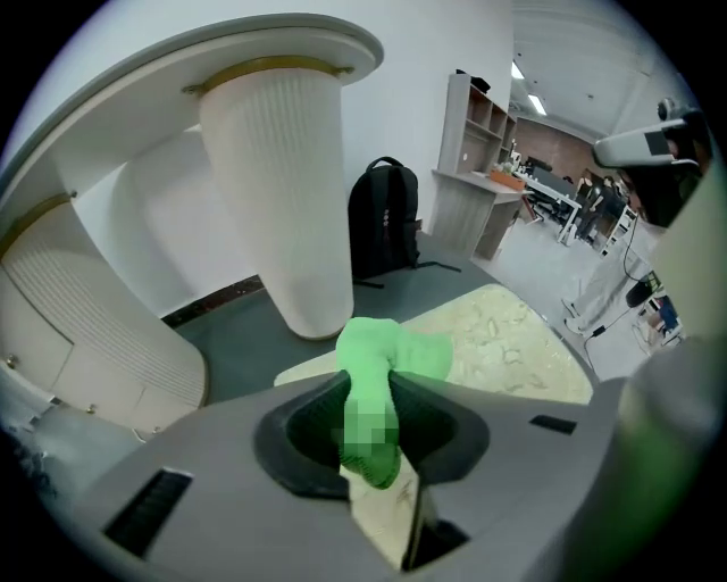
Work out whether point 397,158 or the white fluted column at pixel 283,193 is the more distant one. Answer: Point 397,158 lies farther out.
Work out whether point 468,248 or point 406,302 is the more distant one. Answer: Point 468,248 lies farther out.
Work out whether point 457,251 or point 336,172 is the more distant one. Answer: Point 457,251 lies farther out.
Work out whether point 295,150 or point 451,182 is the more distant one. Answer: Point 451,182 lies farther out.
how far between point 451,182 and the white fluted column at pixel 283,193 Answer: About 107.4 cm apart.
